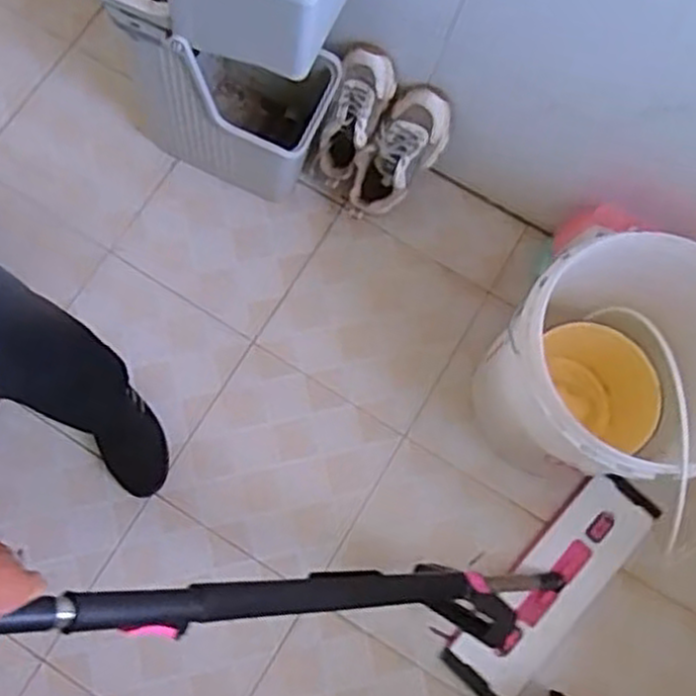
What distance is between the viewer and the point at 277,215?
54.22 inches

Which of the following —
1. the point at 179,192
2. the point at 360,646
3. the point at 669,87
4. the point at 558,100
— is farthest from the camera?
the point at 179,192

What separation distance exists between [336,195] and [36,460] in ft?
2.23

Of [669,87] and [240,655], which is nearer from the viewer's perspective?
[669,87]

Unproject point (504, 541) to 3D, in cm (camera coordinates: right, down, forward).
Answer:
(24.9, 31.5, 128.0)

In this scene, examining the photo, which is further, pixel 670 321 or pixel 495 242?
pixel 495 242

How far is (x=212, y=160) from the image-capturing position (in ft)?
4.33

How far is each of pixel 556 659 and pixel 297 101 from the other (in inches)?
40.74

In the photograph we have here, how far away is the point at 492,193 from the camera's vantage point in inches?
54.91

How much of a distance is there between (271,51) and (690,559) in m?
1.03

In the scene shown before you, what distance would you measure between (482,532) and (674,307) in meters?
0.48

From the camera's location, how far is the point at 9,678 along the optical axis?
1138 millimetres

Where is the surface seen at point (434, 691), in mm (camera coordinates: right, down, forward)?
(129, 532, 1211)

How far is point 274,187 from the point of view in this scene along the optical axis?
1.31m

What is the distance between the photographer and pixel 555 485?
4.284ft

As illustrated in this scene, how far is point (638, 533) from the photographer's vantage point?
1304 millimetres

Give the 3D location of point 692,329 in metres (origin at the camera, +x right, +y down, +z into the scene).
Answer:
(0.435, -0.024, 1.023)

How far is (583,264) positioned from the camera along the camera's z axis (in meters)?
1.09

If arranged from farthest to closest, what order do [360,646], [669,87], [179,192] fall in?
[179,192]
[360,646]
[669,87]

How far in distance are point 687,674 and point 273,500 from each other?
0.70 metres

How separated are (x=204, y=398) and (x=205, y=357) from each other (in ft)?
0.24

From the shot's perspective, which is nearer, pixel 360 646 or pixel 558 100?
pixel 558 100

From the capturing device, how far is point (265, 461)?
127.9cm
